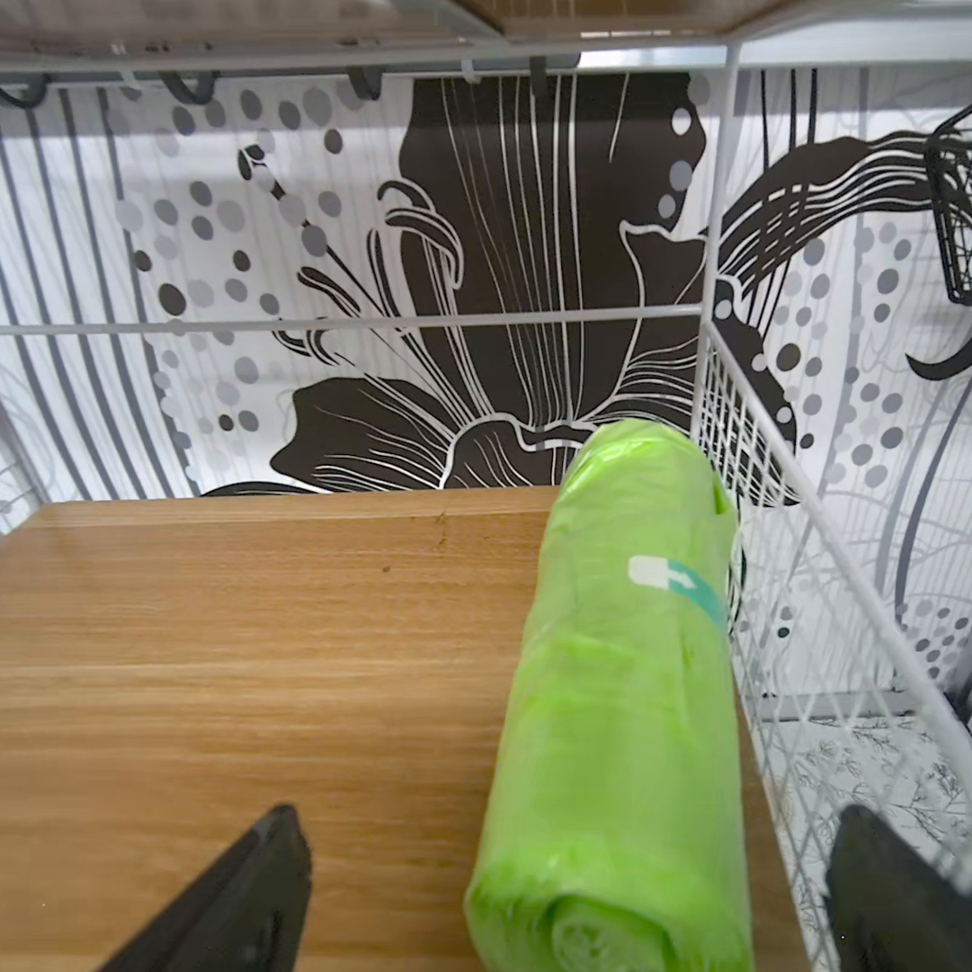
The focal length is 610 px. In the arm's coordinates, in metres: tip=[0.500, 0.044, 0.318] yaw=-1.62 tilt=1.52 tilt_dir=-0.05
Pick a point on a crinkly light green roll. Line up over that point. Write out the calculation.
Crinkly light green roll: at (609, 729)
Spot straight below the gripper: (571, 837)
Error right in the picture ≈ 0.007 m
Error up in the picture ≈ 0.015 m
Picture right, in the arm's axes = (cos(yaw), sin(yaw)) = (cos(-1.62), sin(-1.62)) = (-0.049, -0.999)
Picture up, in the arm's axes = (-sin(yaw), cos(yaw)) = (0.999, -0.049)
Move = error right × picture right + error up × picture up = 0.007 × (-0.049, -0.999) + 0.015 × (0.999, -0.049) = (0.015, -0.008) m
Goal = tip + move = (0.500, 0.044) + (0.015, -0.008) = (0.515, 0.036) m
Distance to move = √(0.015² + (-0.008)²) = 0.017 m
Lined up already (within 0.02 m)? 0.017 < 0.02, so yes
